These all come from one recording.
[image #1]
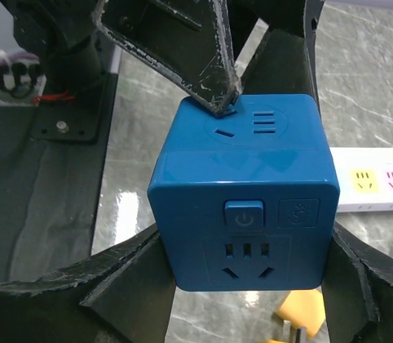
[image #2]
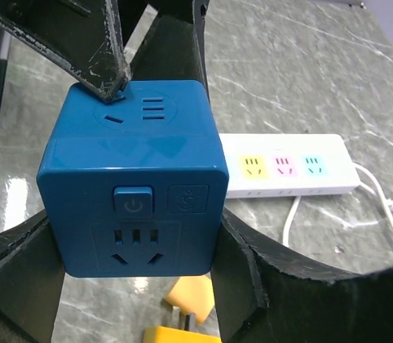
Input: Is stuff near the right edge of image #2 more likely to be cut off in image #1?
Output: yes
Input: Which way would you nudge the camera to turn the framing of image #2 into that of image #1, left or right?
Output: left
